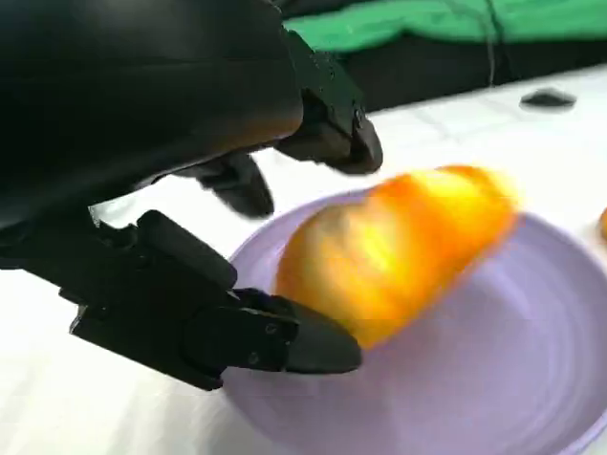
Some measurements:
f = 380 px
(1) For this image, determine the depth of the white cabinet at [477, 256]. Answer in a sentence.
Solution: I don't see any white cabinet in this image.
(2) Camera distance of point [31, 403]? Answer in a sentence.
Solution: Point [31, 403] sits about 0.199 meters away.
